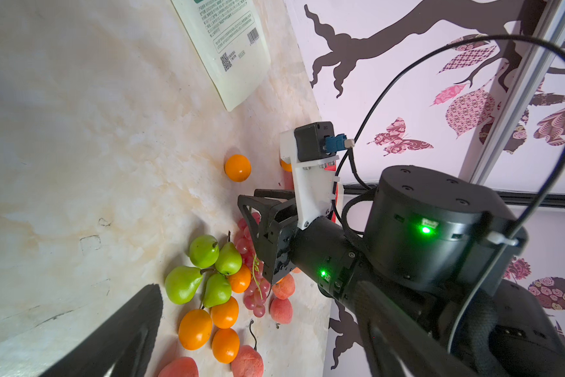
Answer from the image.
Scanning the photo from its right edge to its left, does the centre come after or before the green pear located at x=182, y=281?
before

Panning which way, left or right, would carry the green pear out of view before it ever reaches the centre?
right

